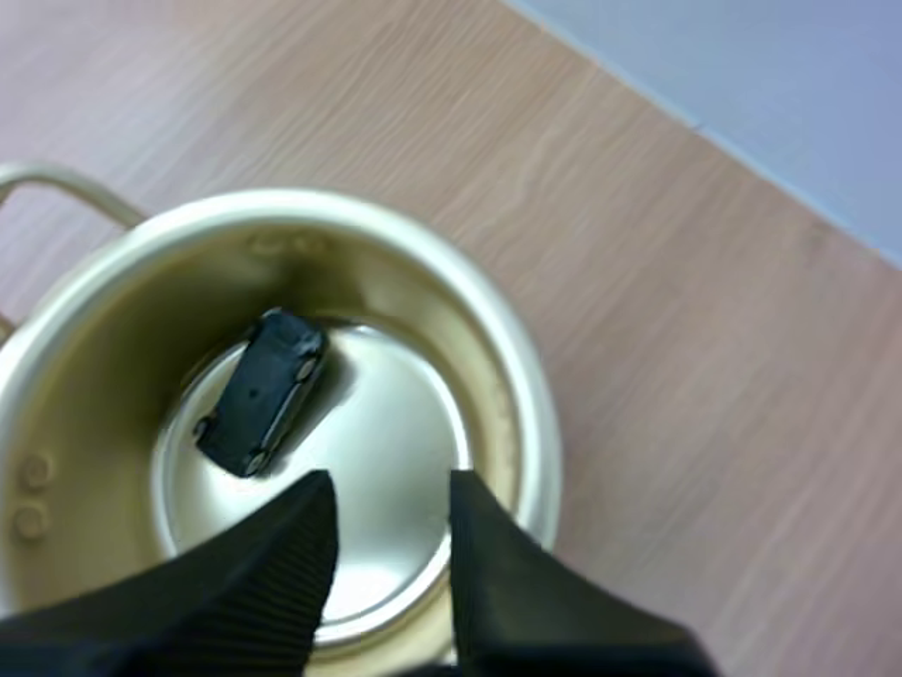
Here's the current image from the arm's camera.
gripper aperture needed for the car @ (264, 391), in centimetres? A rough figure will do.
3
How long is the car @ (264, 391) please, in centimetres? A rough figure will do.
6
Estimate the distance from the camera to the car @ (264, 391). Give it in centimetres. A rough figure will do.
20
